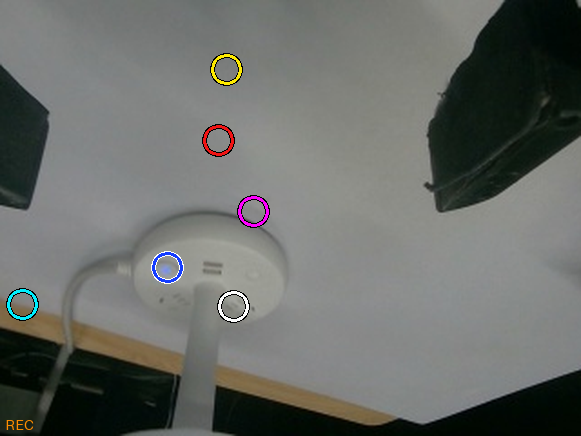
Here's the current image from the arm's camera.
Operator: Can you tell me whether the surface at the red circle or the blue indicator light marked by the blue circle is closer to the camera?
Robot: The surface at the red circle.
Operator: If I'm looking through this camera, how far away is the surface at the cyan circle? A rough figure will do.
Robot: 362 mm.
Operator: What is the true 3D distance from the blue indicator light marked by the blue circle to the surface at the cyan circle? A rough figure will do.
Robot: 191 mm.
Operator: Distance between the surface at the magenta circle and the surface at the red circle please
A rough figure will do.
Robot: 64 mm.
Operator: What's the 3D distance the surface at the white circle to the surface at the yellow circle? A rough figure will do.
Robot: 186 mm.
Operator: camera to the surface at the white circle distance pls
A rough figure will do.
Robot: 318 mm.
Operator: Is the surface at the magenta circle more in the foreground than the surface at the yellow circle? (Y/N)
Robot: N.
